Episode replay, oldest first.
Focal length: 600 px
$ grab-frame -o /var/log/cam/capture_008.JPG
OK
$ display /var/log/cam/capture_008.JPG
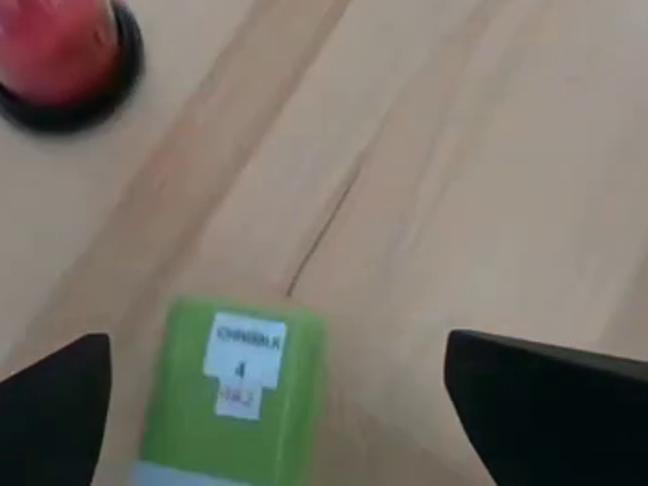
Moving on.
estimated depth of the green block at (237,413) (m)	0.11
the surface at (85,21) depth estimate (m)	0.14
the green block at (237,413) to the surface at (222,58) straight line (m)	0.11
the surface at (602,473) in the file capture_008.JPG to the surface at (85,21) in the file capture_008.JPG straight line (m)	0.14
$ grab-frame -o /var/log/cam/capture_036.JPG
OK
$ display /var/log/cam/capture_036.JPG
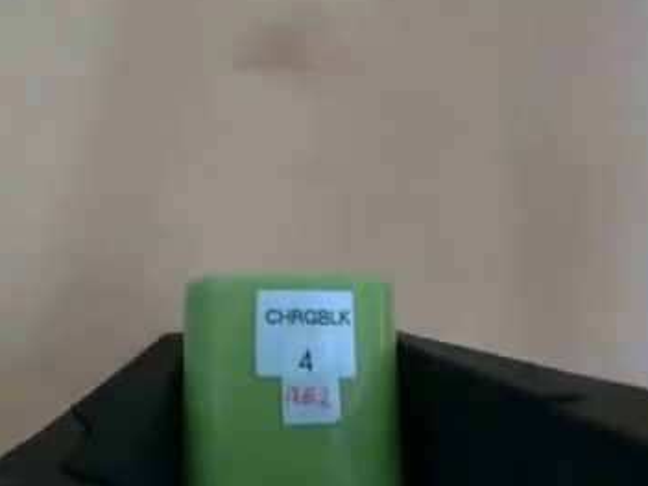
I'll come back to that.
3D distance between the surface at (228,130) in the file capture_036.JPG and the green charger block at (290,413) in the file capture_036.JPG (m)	0.11
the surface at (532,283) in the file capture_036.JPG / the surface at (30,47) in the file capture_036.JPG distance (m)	0.17
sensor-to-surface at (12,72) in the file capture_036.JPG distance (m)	0.16
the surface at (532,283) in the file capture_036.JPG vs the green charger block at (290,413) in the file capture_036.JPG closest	green charger block at (290,413) in the file capture_036.JPG
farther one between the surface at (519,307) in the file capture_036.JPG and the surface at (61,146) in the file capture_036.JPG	surface at (519,307) in the file capture_036.JPG
